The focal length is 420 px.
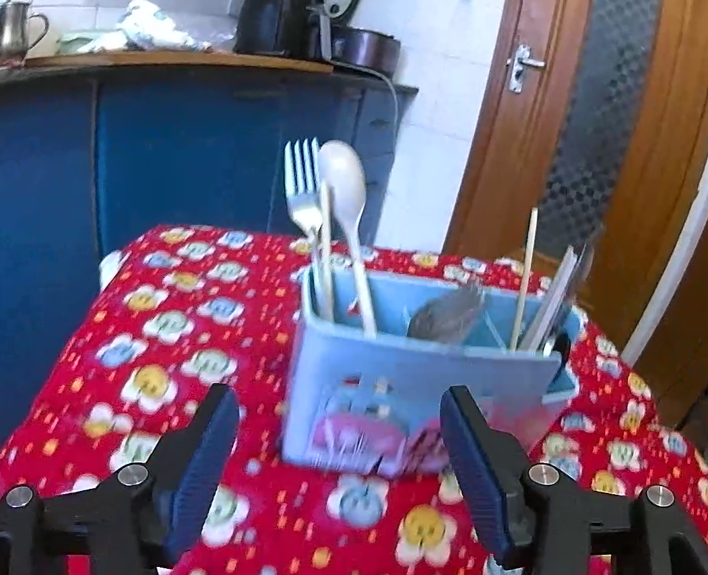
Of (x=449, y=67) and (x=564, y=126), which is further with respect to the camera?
(x=449, y=67)

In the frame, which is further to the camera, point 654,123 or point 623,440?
point 654,123

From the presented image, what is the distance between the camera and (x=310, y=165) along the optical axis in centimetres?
24.6

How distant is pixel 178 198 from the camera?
2.277 ft

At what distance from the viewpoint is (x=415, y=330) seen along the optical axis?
20.8cm

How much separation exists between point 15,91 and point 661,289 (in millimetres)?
1827

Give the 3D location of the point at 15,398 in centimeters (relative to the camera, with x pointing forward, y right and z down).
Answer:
(49.2, -54.7, 18.2)

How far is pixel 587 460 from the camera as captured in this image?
27.5 cm

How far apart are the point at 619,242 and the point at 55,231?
1.62 m

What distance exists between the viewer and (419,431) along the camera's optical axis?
0.23 meters

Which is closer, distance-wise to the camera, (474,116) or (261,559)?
(261,559)

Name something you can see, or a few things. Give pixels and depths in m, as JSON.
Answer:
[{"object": "pale blue plastic utensil caddy", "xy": [407, 390], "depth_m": 0.211}]

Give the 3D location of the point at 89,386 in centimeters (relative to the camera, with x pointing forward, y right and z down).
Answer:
(25.1, -19.0, 7.2)

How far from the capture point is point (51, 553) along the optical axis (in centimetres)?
5.2

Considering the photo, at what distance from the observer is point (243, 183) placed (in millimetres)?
851

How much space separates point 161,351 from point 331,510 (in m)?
0.18

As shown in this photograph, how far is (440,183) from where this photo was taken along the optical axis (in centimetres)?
155.2

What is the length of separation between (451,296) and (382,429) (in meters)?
0.09
